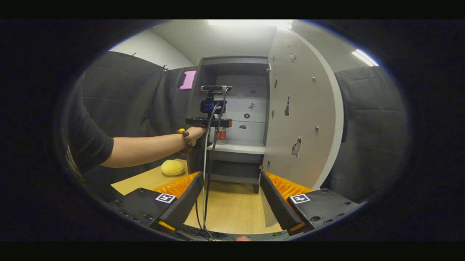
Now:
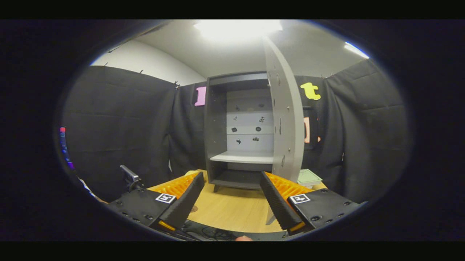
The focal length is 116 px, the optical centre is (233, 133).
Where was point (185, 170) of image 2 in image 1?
[162, 159]
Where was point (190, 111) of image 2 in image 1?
[174, 94]
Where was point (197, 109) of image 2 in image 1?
[182, 92]
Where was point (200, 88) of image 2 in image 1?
[189, 72]
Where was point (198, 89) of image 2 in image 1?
[186, 73]
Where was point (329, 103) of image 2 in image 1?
hidden
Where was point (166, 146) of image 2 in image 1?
[144, 131]
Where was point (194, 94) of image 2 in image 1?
[181, 78]
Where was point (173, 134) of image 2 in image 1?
[153, 118]
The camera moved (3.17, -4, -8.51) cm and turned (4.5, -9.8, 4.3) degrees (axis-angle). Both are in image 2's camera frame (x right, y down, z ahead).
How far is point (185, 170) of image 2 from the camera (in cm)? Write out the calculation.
In image 1: (162, 159)
Lens distortion: too large to triangulate
Depth ~ 99.3 cm
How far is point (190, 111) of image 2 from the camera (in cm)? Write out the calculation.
In image 1: (174, 94)
Lens distortion: too large to triangulate
Depth ~ 110.2 cm
